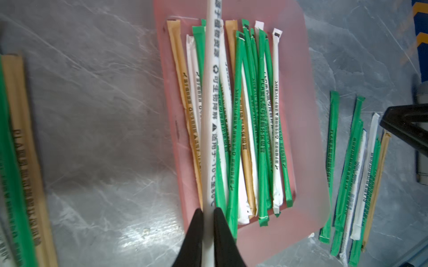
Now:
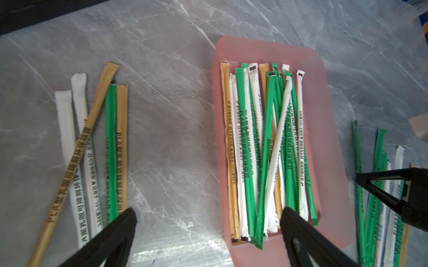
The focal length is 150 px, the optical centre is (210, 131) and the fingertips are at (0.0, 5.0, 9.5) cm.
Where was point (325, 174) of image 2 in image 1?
[301, 153]
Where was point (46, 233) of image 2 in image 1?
out of view
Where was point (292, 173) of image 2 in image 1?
[266, 156]
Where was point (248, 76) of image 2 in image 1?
[212, 38]
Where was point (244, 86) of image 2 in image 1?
[207, 51]
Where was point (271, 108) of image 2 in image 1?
[241, 80]
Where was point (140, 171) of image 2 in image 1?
[64, 179]
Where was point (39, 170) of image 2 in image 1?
out of view
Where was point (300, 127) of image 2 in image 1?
[275, 101]
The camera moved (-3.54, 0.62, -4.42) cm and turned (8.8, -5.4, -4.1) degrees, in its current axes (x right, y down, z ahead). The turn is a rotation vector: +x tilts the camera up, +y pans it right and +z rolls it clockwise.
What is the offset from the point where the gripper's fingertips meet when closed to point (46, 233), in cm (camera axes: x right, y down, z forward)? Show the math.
In image 1: out of view, so can't triangulate
Depth: about 14.2 cm
Right of the camera: about -15.6 cm
Down from the camera: about 9.2 cm
Offset = (right, down, depth) - fingertips = (-15.6, 9.2, 14.2) - (0.0, 5.0, 9.5) = (-15.6, 4.2, 4.7) cm
Is that point where the fingertips would close? no
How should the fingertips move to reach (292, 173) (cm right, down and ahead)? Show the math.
In image 1: (266, 156)
Lens distortion: small, but non-square pixels can throw off triangulation
Depth: about 23.1 cm
Right of the camera: about 12.7 cm
Down from the camera: about 6.1 cm
Offset = (right, down, depth) - fingertips = (12.7, 6.1, 23.1) - (0.0, 5.0, 9.5) = (12.7, 1.1, 13.6) cm
Is that point where the fingertips would close? no
